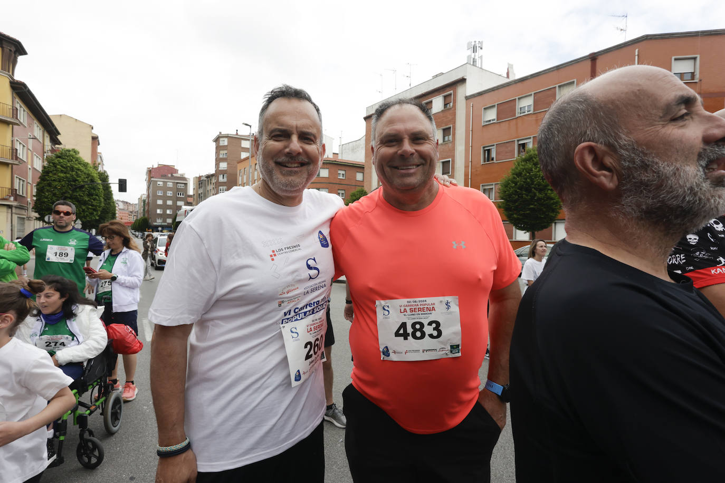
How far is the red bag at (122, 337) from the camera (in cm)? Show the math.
Opposite edges: (106, 325), (141, 349)
True size ≈ 39.8 cm
Size in pixels = sqrt((141 - 106)^2 + (349 - 325)^2) = 42 px
Focal length ≈ 390 px
Depth = focal length * true size / size in pixels = 390 * 39.8 / 42 = 369.6 cm
